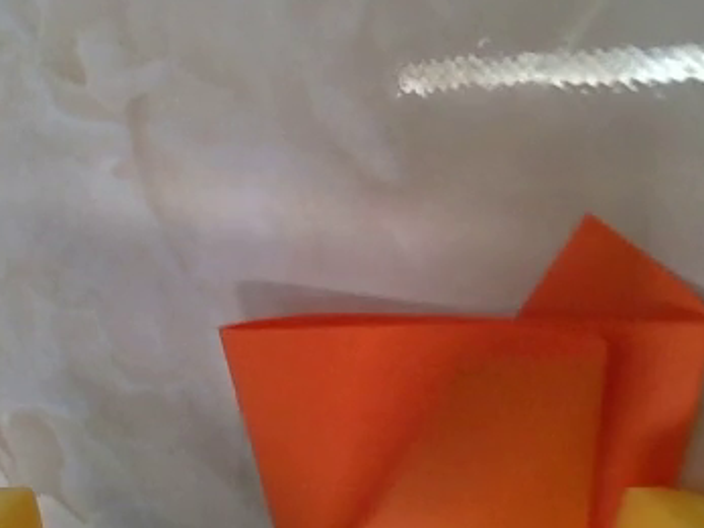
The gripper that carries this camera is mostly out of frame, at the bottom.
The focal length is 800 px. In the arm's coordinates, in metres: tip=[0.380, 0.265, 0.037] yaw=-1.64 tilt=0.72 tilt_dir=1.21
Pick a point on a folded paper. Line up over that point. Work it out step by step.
Folded paper: at (457, 459)
Where the gripper would land: (410, 466)
Gap right in the image ≈ 0.007 m
Gap up in the image ≈ 0.002 m
Image right, in the arm's axes = (cos(yaw), sin(yaw)) = (cos(-1.64), sin(-1.64)) = (-0.069, -0.998)
Image up, in the arm's axes = (-sin(yaw), cos(yaw)) = (0.998, -0.069)
Move = gap right * image right + gap up * image up = 0.007 * (-0.069, -0.998) + 0.002 * (0.998, -0.069) = (0.002, -0.007) m
New position = tip + move = (0.380, 0.265) + (0.002, -0.007) = (0.382, 0.258) m
Length of the move = sqrt(0.002^2 + (-0.007)^2) = 0.007 m
Lined up to begin with (within 0.02 m)? 0.007 < 0.02, so yes
